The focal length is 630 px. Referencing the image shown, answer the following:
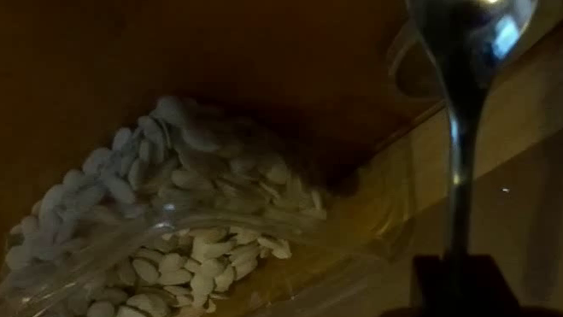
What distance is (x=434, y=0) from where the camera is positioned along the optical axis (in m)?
0.14

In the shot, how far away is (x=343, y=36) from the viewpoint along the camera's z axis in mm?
254

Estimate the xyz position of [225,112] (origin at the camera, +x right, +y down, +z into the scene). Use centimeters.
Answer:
(-2.4, -2.0, 28.2)

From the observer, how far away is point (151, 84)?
0.26m

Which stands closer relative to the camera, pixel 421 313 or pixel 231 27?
pixel 421 313

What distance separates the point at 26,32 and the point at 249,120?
98 mm

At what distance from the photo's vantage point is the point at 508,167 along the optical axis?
26.6 cm

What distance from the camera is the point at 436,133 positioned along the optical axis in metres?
0.30

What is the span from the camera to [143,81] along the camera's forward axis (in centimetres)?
25.6

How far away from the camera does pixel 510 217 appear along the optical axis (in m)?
0.26

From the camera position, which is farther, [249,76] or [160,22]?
[249,76]

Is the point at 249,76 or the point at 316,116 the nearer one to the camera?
the point at 249,76

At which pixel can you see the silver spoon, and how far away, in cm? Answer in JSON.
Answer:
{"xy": [469, 79], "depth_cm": 14.4}

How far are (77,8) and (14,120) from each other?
66 millimetres

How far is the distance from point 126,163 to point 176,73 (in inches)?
1.71

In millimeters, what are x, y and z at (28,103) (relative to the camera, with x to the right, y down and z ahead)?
(-96, -20, 254)

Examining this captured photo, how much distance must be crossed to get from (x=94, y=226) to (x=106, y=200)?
0.042 ft

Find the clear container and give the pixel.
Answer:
(71, 274)

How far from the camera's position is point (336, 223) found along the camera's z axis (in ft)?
1.05
